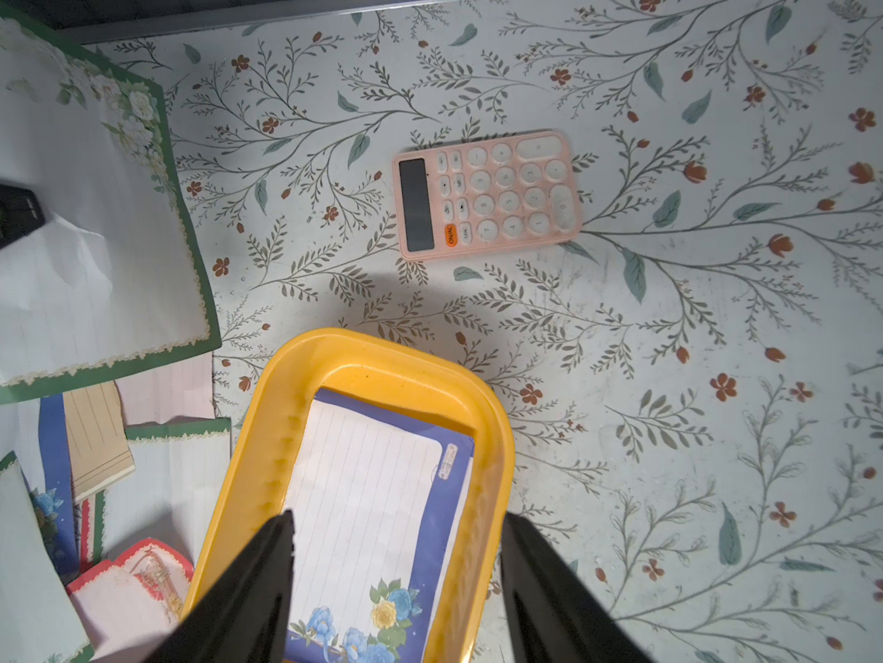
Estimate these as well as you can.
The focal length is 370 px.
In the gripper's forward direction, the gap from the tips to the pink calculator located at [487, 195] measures 24.1 cm.
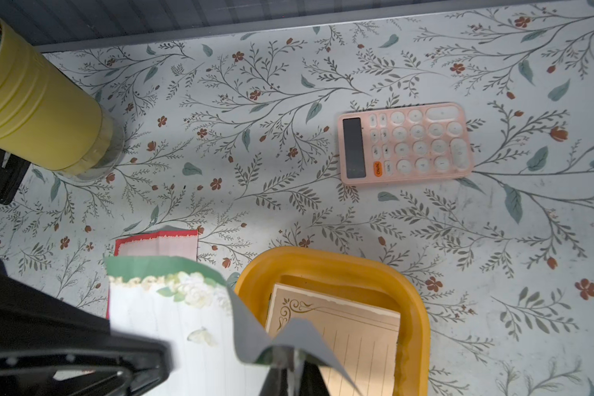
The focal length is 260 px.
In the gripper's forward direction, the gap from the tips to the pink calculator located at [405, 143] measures 24.9 cm.
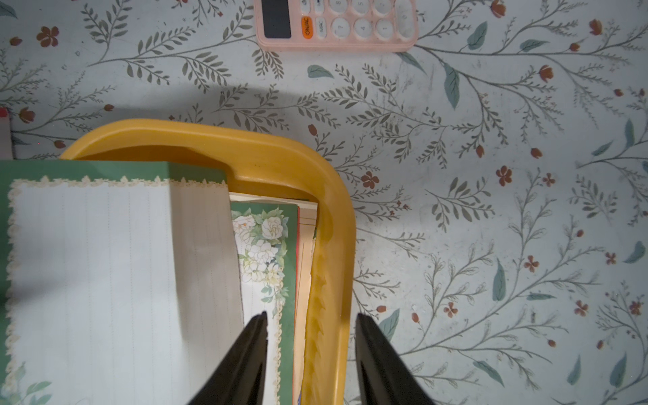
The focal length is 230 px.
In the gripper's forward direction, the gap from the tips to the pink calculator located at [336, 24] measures 16.7 cm.
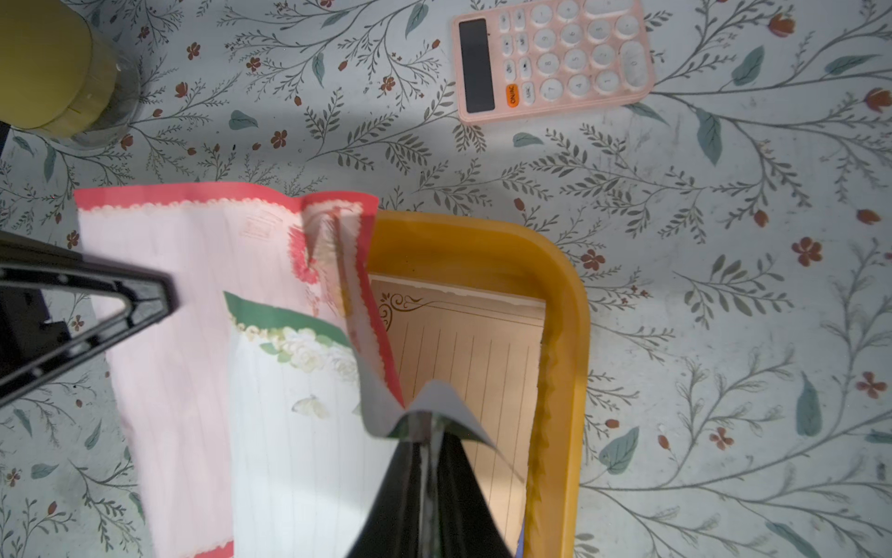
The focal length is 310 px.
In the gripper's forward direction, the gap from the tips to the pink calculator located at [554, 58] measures 21.6 cm.
